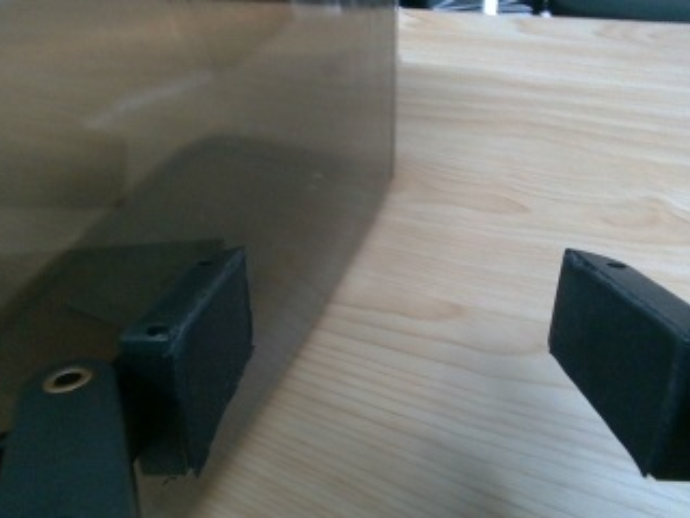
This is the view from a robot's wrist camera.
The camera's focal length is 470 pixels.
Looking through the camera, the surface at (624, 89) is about 9.4 inches away.
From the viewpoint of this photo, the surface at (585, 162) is 8.1 inches away.
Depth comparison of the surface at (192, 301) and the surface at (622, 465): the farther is the surface at (622, 465).
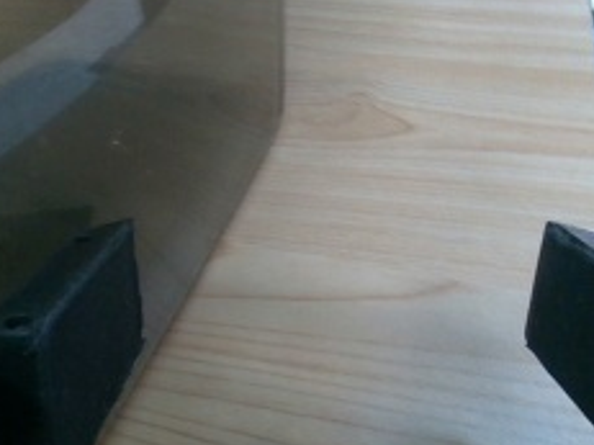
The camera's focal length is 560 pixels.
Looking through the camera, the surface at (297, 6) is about 9.9 inches away.
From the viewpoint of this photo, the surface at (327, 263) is 6.2 inches away.
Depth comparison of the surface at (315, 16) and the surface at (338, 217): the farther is the surface at (315, 16).
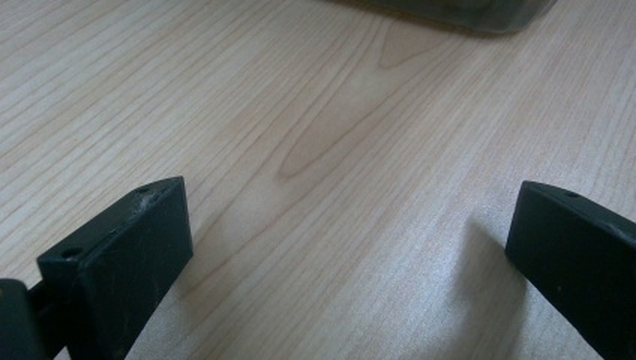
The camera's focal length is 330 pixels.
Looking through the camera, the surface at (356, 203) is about 4.1 inches away.
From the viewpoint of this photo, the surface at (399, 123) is 4.6 inches away.
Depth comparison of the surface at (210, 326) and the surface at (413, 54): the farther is the surface at (413, 54).
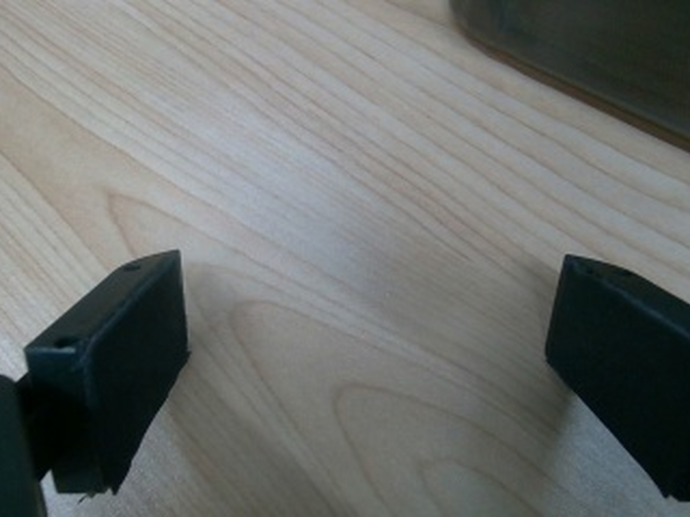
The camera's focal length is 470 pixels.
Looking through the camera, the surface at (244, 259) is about 4.4 inches away.
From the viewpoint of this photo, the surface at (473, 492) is 3.5 inches away.
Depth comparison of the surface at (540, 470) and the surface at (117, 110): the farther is the surface at (117, 110).
